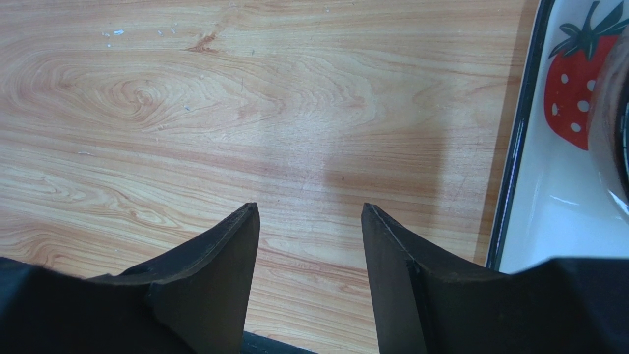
the strawberry-patterned tray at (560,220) left-right offset from the fingertips: right by 12.6 centimetres
lens-to-strawberry-patterned tray distance: 15.7 centimetres
